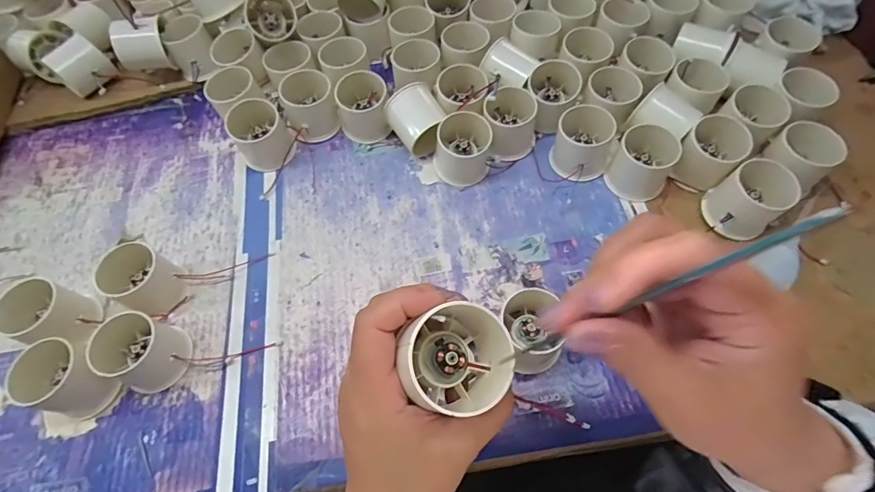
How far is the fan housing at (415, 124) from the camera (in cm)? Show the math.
Endpoints: (394, 92), (435, 151)
True size ≈ 7.2 cm
Size in the image = √((435 − 394)² + (151 − 92)²) = 72 px
Focal length ≈ 440 px
Distance = focal length × true size ÷ size in the image = 440 × 7.2 ÷ 72 = 44.0 cm
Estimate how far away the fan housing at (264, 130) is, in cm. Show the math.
Endpoints: (237, 103), (280, 167)
True size ≈ 7.9 cm
Size in the image = √((280 − 237)² + (167 − 103)²) = 77 px
Distance = focal length × true size ÷ size in the image = 440 × 7.9 ÷ 77 = 45.1 cm
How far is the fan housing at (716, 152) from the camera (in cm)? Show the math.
Endpoints: (741, 122), (678, 184)
True size ≈ 8.3 cm
Size in the image = √((741 − 678)² + (184 − 122)²) = 88 px
Distance = focal length × true size ÷ size in the image = 440 × 8.3 ÷ 88 = 41.5 cm
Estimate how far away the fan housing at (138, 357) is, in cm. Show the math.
Endpoints: (93, 333), (185, 371)
True size ≈ 8.1 cm
Size in the image = √((185 − 93)² + (371 − 333)²) = 100 px
Distance = focal length × true size ÷ size in the image = 440 × 8.1 ÷ 100 = 35.6 cm
